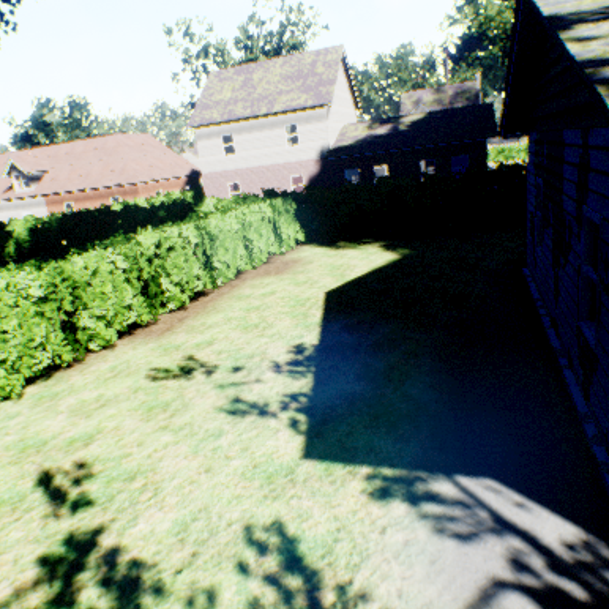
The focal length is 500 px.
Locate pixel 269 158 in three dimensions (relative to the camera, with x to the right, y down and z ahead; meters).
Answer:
(-2.66, -10.60, 36.49)

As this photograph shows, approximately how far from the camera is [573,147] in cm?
718

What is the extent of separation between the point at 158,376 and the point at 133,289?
349 centimetres

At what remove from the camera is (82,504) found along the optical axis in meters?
6.00

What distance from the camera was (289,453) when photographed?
21.8ft

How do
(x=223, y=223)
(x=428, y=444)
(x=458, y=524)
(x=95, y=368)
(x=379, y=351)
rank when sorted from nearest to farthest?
(x=458, y=524)
(x=428, y=444)
(x=379, y=351)
(x=95, y=368)
(x=223, y=223)

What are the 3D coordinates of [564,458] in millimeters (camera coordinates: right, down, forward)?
(2973, 1774, 6057)

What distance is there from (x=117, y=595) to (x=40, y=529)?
1622mm

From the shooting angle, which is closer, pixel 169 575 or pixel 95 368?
pixel 169 575

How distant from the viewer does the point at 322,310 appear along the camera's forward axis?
12.7 metres

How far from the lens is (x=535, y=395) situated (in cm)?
753

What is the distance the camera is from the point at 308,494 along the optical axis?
19.1 ft

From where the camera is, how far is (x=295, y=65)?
37808 millimetres

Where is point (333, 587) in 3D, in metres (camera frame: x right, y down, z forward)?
(0.25, 2.52, 4.54)

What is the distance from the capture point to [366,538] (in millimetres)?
5082

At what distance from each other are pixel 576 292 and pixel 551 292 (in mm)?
2415

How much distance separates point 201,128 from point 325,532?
3655 centimetres

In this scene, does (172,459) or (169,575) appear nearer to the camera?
(169,575)

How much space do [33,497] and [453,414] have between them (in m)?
5.67

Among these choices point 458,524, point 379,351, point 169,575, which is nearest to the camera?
point 169,575

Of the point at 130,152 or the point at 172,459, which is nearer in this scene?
the point at 172,459

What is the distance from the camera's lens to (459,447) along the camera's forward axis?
6.45m

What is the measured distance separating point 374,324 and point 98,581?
765 cm
